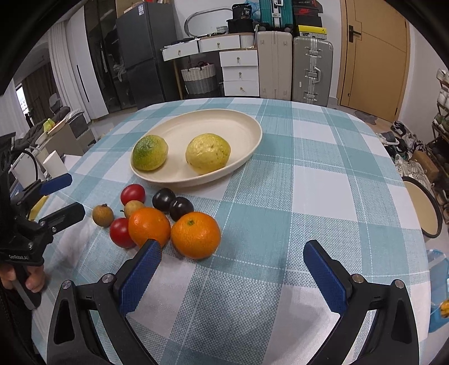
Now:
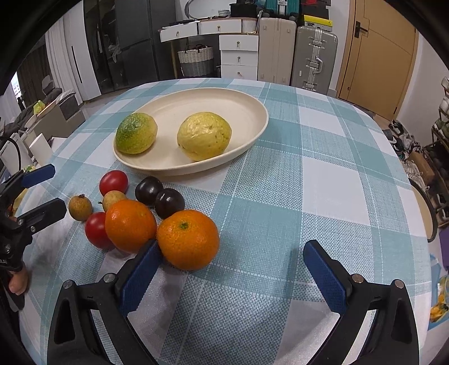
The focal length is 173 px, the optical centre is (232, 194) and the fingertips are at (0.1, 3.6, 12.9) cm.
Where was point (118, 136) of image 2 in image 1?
[134, 155]
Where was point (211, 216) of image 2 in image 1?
[215, 218]
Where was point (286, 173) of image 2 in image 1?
[278, 181]
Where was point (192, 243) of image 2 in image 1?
[198, 237]
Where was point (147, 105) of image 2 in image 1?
[157, 127]
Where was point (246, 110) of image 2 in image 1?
[244, 128]
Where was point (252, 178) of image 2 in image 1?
[249, 187]
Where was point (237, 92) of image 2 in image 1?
[235, 112]
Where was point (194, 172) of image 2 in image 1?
[200, 183]
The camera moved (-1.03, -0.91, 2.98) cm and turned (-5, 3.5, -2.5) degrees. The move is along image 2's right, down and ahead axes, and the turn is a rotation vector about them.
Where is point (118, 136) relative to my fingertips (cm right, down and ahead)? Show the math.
Same point in image 1: (134, 155)
Lens distortion: too large to triangulate
Depth: about 16.0 cm
Right of the camera: about -13.3 cm
Down from the camera: about -6.8 cm
Offset = (right, down, depth) - fingertips = (-13.3, -6.8, 16.0) - (0.1, 3.6, 12.9) = (-13.4, -10.4, 3.1) cm
Between the fingers? no
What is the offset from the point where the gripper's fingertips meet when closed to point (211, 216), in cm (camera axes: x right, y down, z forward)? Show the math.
Same point in image 1: (215, 218)
Lens distortion: small
Corrected for the turn = (215, 218) rotated by (5, -3.5, 2.5) degrees = (204, 202)
Parallax in y = 202 - 216 = -14 px
Pixels from centre = 202 - 194 = 8 px
Depth = (focal length * move down - pixels from centre * move ahead) / parallax = (173 * (-0.91) - 8 * 2.98) / (-14) = (-157.43 - 23.84) / (-14) = -181.27 / (-14) = 12.9 cm
Right of the camera = (x - centre x) * depth / focal length = (211 - 232) * 12.9 / 173 = -1.6 cm
Down from the camera = (y - centre y) * depth / focal length = (216 - 194) * 12.9 / 173 = 1.6 cm
Offset = (right, down, depth) - fingertips = (-1.6, 1.6, 12.9) - (0.1, 3.6, 12.9) = (-1.7, -2.0, 0.0) cm
Between the fingers? no
